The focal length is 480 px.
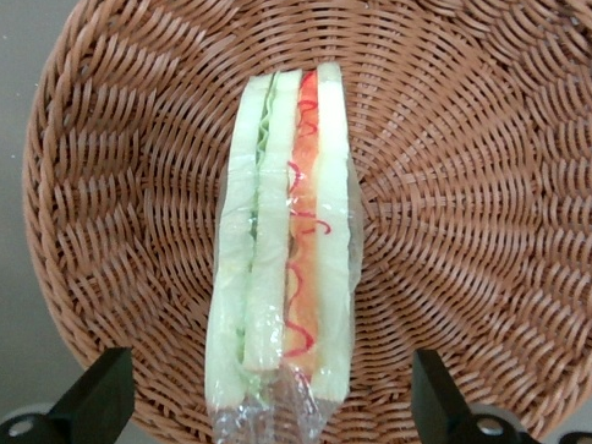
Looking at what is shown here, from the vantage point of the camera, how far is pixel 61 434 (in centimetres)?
11.5

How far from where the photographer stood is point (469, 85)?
9.25 inches

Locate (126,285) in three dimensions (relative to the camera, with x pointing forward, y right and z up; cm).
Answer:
(25.9, -9.1, -3.4)

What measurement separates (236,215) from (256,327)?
0.047m

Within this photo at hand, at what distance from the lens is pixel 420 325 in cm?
27.0

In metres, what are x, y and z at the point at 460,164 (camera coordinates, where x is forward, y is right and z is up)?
(0.243, 0.086, 0.030)

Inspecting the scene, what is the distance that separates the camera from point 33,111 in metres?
0.216

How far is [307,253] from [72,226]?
0.131 metres

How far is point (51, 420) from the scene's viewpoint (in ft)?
0.378

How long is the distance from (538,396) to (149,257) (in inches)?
8.54

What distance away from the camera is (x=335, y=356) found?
0.159m

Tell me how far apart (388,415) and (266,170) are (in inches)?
6.34

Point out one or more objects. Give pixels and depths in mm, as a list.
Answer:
- sandwich (281, 259): 174 mm

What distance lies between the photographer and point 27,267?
291 mm

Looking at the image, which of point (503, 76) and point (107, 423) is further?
point (503, 76)

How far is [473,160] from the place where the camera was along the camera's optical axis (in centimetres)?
24.0

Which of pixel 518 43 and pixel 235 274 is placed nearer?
pixel 235 274

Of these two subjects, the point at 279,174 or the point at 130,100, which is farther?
the point at 130,100
